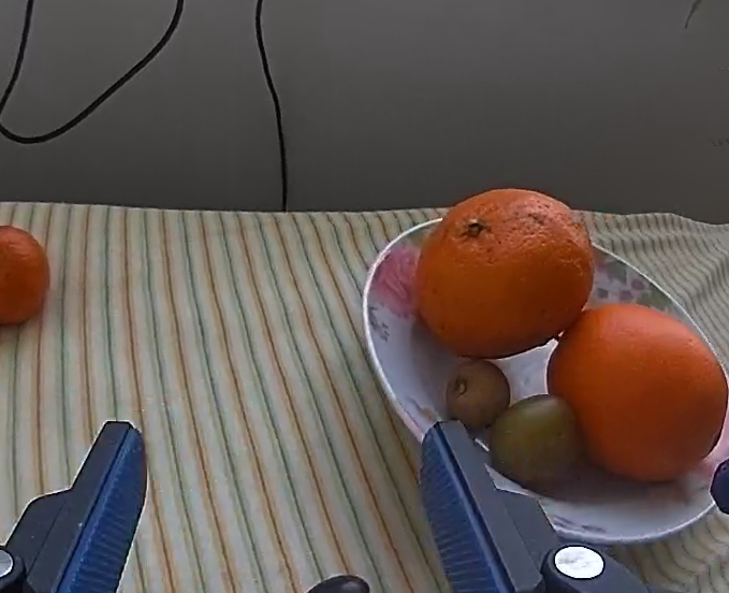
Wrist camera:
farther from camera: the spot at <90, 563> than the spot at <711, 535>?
No.
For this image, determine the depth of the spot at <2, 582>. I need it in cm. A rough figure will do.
Roughly 7 cm.
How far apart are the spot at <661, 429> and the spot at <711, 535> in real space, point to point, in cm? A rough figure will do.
Roughly 8 cm.
